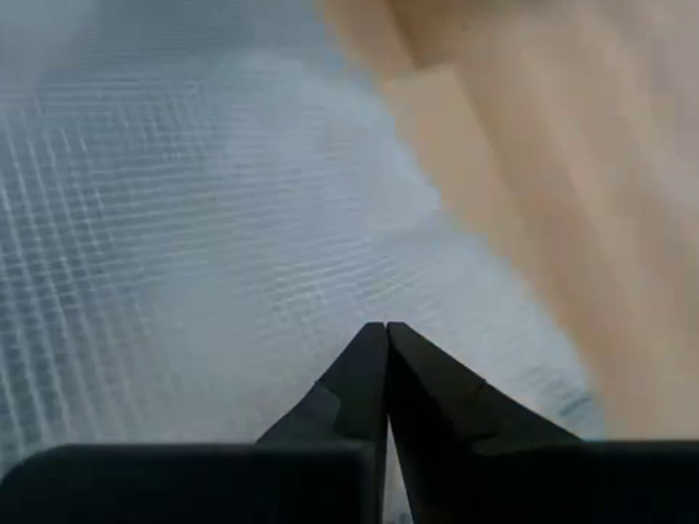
Estimate the distance from the camera to the spot at column 293, row 124. -> It's about 18.7 centimetres away.
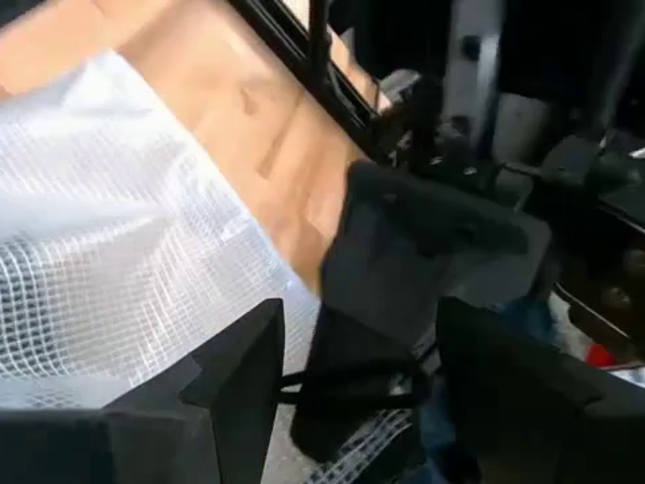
Estimate the distance from the camera to the spot at column 407, row 324. -> It's about 11.8 centimetres away.
